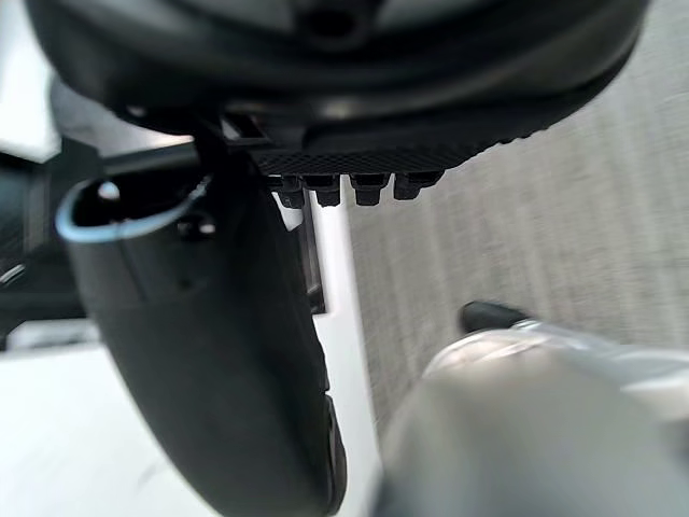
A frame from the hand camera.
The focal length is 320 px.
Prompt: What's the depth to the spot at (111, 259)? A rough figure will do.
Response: The camera is 4 cm from the spot at (111, 259).

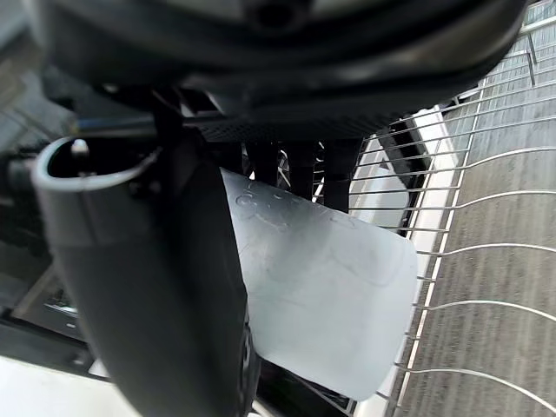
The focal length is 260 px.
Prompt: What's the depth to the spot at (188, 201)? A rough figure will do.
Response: The camera is 5 cm from the spot at (188, 201).

